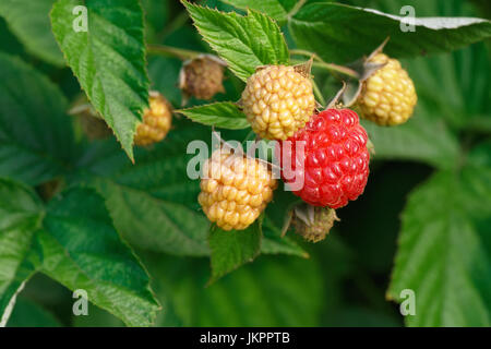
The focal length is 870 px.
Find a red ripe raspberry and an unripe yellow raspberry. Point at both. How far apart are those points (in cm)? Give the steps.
Red ripe raspberry: at (327, 158), depth ≈ 19.2 cm
Unripe yellow raspberry: at (235, 189), depth ≈ 19.0 cm
Gap across the image ≈ 2.2 cm
Depth gap = 19.2 − 19.0 = 0.2 cm
Total distance = √(gap across the image² + depth gap²) = √(2.2² + 0.2²) = 2.2 cm
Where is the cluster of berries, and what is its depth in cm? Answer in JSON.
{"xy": [296, 135], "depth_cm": 19.3}
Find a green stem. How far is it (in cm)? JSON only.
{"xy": [325, 64], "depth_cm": 20.7}
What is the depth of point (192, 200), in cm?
24.3
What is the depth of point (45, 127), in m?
0.267
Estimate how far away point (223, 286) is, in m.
0.306
